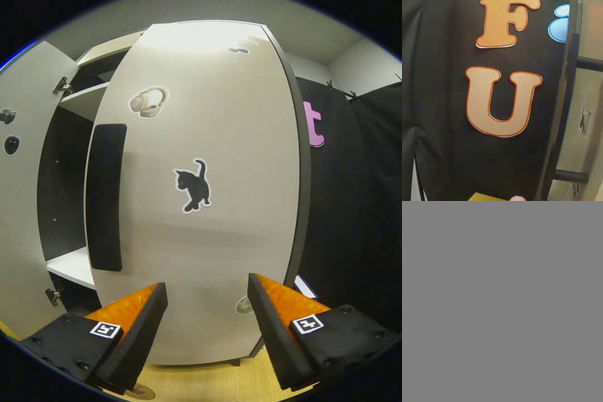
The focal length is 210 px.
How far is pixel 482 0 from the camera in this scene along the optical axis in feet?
2.796

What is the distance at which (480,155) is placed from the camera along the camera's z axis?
825mm

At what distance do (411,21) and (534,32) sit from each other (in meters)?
0.548

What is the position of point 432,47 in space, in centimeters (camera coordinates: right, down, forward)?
(-30.9, -26.8, 82.9)

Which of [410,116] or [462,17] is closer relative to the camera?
[410,116]

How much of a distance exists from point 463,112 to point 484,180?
352mm

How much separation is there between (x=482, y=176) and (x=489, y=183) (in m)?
0.045

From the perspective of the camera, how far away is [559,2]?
790 mm

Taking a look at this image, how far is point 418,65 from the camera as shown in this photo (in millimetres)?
811

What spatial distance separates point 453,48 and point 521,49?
11.85 inches

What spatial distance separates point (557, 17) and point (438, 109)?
0.672 m

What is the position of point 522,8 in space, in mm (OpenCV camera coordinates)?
(84, -467, 811)

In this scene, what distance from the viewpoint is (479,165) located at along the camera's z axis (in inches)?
32.51

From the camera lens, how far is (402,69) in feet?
2.444

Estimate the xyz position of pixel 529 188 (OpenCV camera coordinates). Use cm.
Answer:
(11.4, 43.0, 79.2)

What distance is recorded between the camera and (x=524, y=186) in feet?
2.608

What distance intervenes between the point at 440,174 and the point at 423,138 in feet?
0.631

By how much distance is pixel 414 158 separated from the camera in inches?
29.68

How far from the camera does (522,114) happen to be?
2.618 feet
